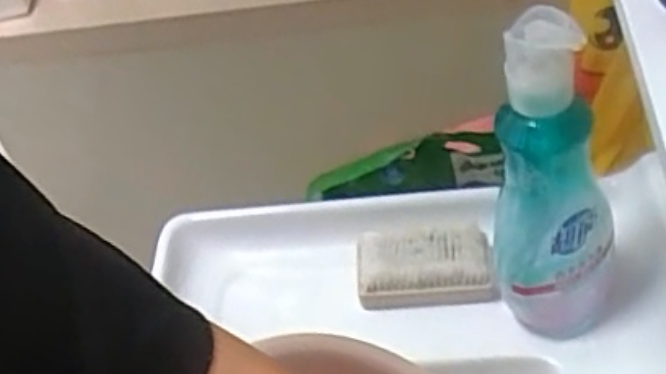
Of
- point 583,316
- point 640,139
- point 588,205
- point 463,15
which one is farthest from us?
point 463,15

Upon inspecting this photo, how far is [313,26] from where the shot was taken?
106.2 cm

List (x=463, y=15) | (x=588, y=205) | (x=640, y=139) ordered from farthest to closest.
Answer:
(x=463, y=15), (x=640, y=139), (x=588, y=205)

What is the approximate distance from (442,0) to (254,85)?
0.231 m

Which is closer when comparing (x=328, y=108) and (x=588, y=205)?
(x=588, y=205)

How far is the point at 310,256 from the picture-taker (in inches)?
33.26

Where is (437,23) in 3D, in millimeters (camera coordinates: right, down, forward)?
(118, -185, 1051)

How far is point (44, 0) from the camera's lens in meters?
1.115

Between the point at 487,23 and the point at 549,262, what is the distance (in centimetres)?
41.1

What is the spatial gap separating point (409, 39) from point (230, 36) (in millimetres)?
203

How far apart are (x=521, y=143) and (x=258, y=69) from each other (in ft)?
1.570

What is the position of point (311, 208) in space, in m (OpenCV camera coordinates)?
(-0.019, 0.020, 0.842)

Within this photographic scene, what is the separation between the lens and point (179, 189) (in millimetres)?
1024

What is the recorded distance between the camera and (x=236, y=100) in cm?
105.0

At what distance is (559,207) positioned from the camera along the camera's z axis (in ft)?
2.160

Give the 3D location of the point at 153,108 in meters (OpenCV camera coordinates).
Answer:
(-0.199, -0.088, 1.040)

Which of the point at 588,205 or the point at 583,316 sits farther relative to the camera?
the point at 583,316

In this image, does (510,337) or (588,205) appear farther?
(510,337)

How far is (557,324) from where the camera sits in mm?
762

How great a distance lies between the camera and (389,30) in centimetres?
105.6

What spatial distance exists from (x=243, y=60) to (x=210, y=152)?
0.110m

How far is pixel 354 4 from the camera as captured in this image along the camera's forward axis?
3.474 feet

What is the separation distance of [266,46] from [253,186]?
6.32 inches
